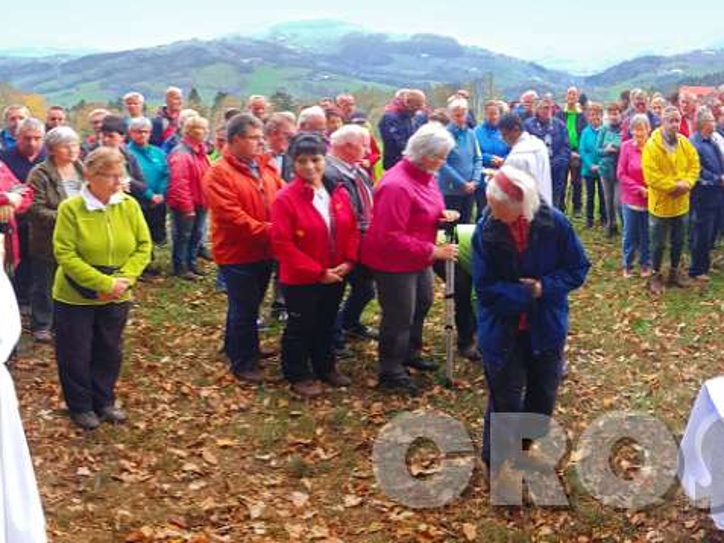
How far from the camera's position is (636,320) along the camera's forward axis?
419 inches

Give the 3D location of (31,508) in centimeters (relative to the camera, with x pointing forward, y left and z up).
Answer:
(546, 142, -103)

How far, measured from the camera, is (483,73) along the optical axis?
67.5 metres

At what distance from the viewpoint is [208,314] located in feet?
34.0

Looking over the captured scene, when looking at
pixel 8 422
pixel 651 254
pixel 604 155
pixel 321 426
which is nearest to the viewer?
pixel 8 422

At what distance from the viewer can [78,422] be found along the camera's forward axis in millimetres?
7591

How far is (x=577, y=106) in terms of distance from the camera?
16406mm

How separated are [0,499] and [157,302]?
5451 millimetres

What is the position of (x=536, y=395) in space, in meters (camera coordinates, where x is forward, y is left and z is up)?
(6.88, -0.98, -0.69)

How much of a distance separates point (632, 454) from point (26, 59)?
2288 inches

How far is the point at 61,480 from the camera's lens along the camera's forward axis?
691 centimetres

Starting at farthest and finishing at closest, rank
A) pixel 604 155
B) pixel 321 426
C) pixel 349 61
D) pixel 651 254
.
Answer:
pixel 349 61 > pixel 604 155 > pixel 651 254 > pixel 321 426

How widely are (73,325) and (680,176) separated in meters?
6.26

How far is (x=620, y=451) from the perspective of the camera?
7.51 metres

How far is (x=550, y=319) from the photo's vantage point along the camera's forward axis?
653 cm

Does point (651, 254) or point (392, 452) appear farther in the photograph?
point (651, 254)

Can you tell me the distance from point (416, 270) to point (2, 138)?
17.1 ft

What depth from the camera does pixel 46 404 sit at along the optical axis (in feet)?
26.2

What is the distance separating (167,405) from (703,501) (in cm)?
359

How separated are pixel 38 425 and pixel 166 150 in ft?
17.1

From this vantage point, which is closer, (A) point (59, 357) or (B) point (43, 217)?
(A) point (59, 357)

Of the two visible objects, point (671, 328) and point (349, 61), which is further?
point (349, 61)

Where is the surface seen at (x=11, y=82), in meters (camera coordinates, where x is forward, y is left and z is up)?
(53.58, 14.83, 8.05)
